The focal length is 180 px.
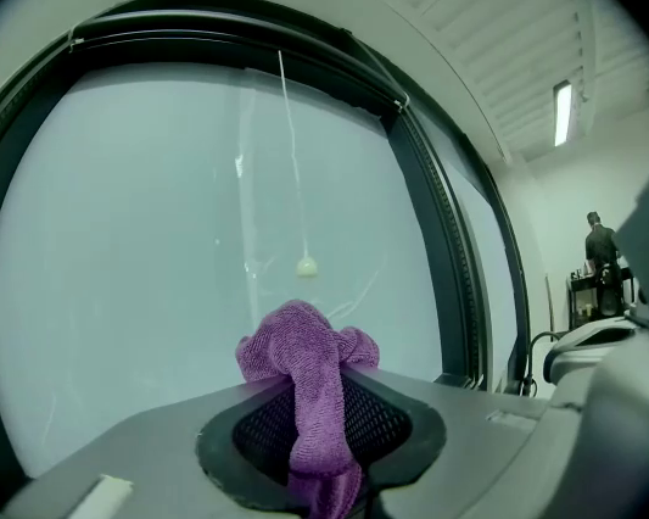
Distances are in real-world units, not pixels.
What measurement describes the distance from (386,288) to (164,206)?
0.332 meters

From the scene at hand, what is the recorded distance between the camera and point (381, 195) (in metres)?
0.363

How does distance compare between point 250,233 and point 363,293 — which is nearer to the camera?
point 250,233

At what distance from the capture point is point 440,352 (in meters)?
0.356

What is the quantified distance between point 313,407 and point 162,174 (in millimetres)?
271

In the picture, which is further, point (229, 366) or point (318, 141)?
point (318, 141)

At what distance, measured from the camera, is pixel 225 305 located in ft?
0.559

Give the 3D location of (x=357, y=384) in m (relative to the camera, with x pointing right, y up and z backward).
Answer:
(0.017, -0.060, -0.077)

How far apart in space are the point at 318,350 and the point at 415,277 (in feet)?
1.068

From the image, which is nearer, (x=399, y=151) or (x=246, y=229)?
(x=246, y=229)

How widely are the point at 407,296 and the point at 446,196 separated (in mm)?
242

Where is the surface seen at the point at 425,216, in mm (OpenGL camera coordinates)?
(238, 103, -407)

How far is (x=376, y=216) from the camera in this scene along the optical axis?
335 millimetres

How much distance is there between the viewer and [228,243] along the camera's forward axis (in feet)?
0.615

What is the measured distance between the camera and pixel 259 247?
206 millimetres

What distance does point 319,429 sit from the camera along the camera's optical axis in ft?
0.251

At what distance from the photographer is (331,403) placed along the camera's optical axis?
0.273ft
